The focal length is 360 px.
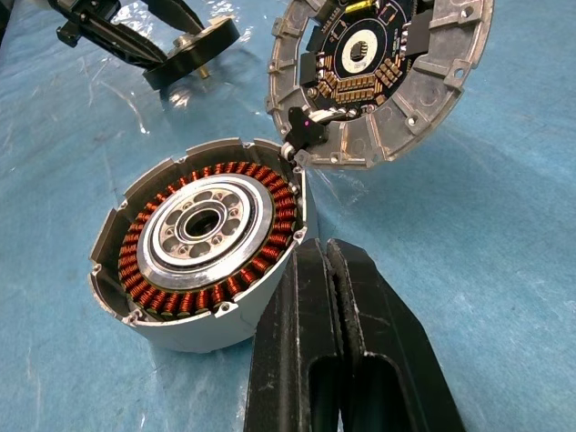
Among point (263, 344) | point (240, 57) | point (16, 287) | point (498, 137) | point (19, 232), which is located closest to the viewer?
point (263, 344)

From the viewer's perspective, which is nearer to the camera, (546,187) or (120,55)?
(546,187)

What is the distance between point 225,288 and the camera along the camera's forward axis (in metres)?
0.13

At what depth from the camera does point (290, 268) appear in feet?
0.25

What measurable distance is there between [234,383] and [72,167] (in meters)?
0.21

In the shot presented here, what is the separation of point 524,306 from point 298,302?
0.10m

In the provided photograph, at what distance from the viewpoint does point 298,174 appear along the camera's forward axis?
0.15m

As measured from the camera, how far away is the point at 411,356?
6.1 cm

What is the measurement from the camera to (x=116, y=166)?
24.6cm

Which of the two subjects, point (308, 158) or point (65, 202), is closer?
point (308, 158)

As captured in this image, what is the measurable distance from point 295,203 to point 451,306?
0.224 ft

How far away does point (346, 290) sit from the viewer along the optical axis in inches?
2.82

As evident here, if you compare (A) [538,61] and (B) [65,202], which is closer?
(A) [538,61]

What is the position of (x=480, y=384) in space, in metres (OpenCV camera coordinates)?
(0.060, 0.053, 0.113)

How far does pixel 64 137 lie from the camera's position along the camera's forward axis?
0.30 metres

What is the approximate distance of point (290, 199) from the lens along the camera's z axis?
142mm

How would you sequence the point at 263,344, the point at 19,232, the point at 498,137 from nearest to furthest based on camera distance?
the point at 263,344 < the point at 498,137 < the point at 19,232

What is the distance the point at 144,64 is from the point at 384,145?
8.38 inches

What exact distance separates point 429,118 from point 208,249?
0.294ft

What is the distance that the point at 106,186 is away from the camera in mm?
233

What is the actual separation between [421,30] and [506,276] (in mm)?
91

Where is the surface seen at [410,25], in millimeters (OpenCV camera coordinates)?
(42, -65, 123)

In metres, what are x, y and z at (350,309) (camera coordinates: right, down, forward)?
(0.012, 0.018, 0.067)
